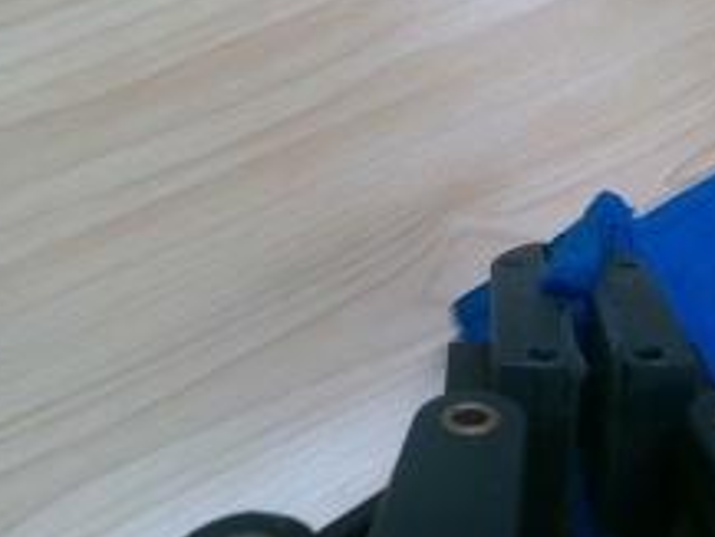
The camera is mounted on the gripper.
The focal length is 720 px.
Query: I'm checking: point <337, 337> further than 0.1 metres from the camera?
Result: Yes
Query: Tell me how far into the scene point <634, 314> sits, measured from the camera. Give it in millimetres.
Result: 86 millimetres
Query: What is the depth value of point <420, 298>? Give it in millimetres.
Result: 161 millimetres
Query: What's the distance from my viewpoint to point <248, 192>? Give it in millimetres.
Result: 176 millimetres
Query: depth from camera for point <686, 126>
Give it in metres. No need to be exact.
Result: 0.18 metres
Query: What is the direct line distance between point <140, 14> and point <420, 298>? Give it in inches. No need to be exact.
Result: 4 inches
